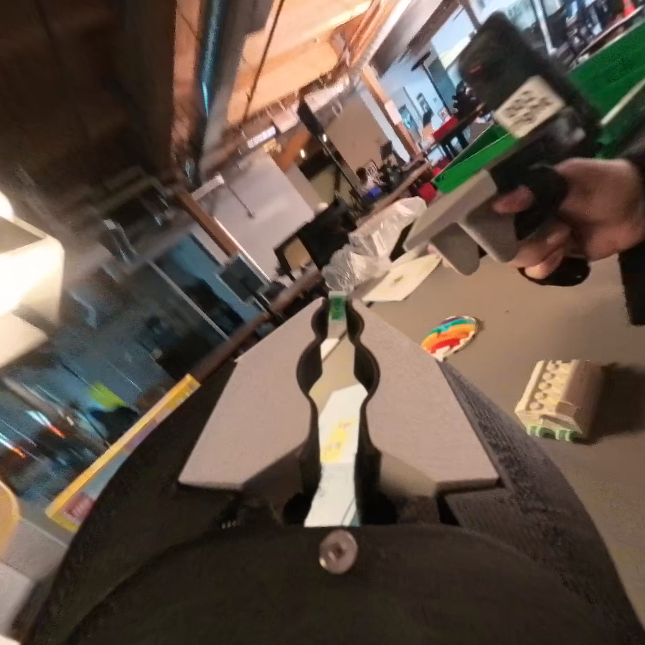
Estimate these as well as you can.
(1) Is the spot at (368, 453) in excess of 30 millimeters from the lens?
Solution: yep
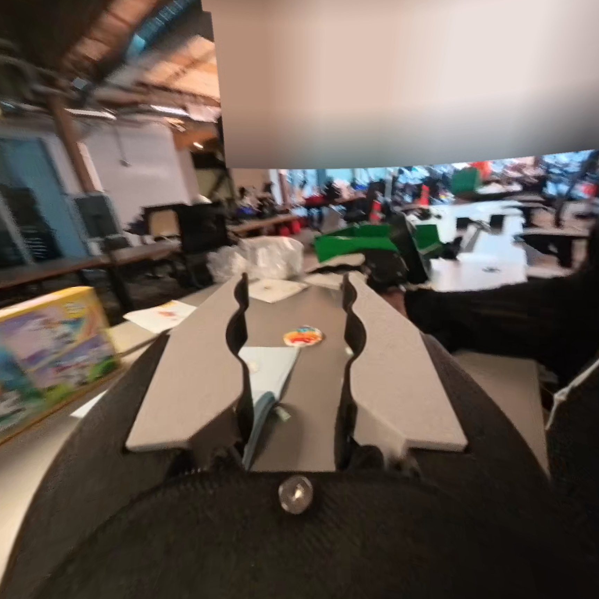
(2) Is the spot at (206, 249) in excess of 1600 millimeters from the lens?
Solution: yep
